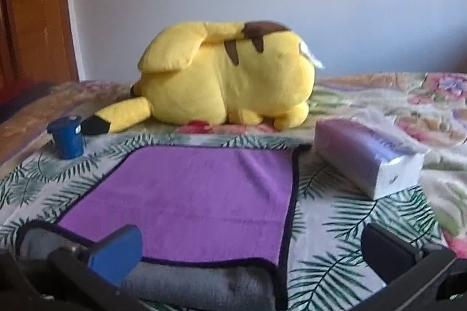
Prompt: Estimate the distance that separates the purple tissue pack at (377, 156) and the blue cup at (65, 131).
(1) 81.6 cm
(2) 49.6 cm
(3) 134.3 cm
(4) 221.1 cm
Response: 2

